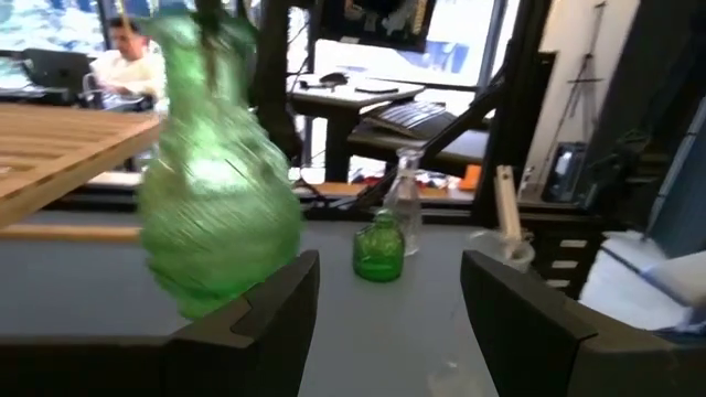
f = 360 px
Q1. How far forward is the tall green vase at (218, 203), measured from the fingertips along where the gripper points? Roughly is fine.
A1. 4cm

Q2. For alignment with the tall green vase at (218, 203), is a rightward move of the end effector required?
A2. nope

